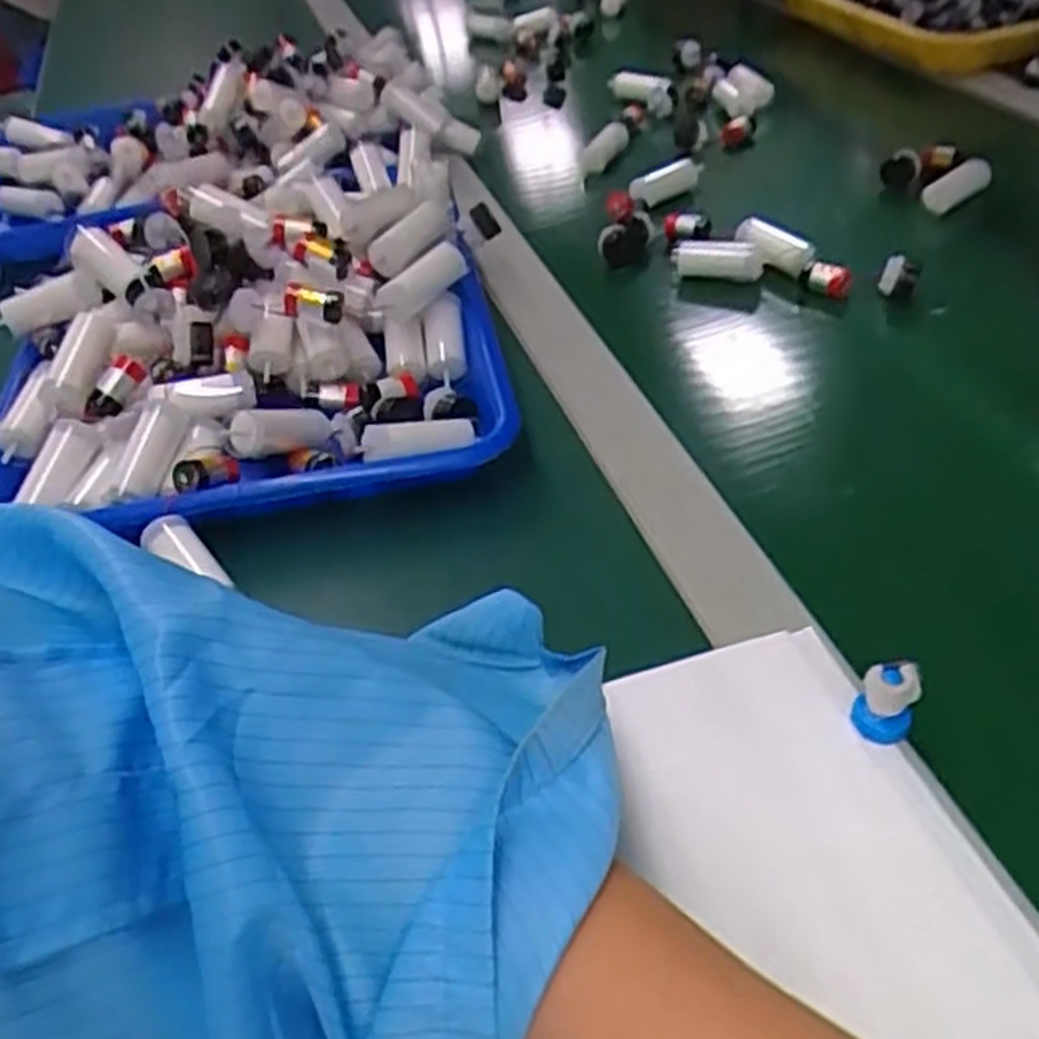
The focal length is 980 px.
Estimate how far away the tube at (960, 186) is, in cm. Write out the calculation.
Edge pixels: (924, 208), (990, 164)
Real size ≈ 5.2 cm
Size in pixels = √((990 − 924)² + (208 − 164)²) = 79 px
Distance = focal length × real size / size in pixels = 980 × 5.2 / 79 = 64.5 cm
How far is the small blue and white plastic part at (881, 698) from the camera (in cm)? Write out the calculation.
Edge pixels: (886, 662), (886, 745)
Real size ≈ 2.8 cm
Size in pixels = 745 − 662 = 83 px
Distance = focal length × real size / size in pixels = 980 × 2.8 / 83 = 33.1 cm
